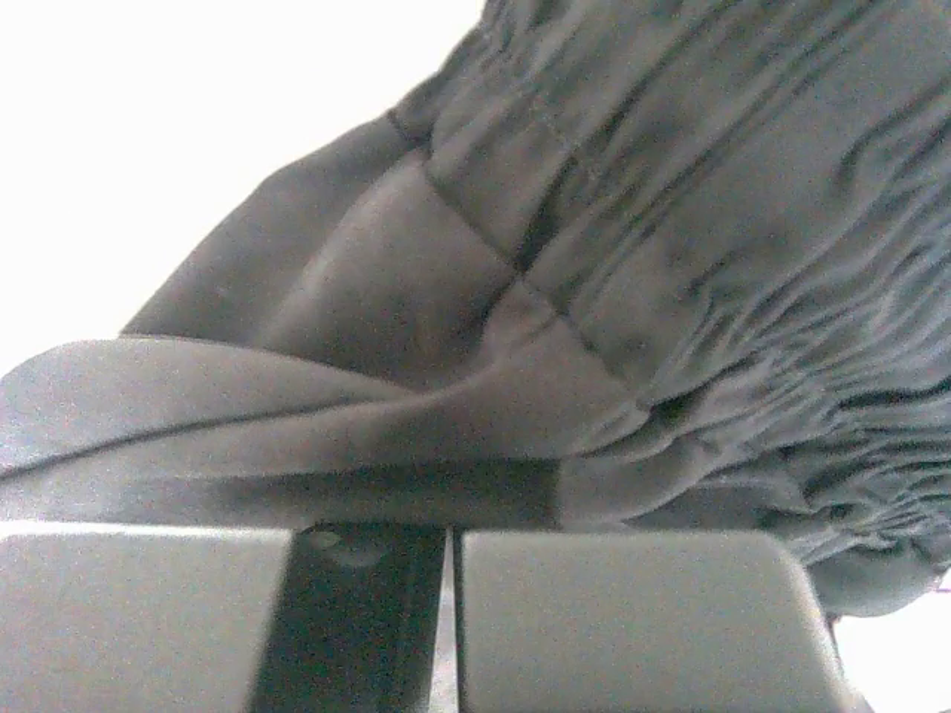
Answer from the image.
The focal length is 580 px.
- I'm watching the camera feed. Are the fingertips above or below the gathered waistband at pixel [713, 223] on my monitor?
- The fingertips appear below the gathered waistband at pixel [713, 223] in the picture.
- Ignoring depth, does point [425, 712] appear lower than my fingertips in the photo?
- Yes.
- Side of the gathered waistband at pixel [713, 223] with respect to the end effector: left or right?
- Easy: right.
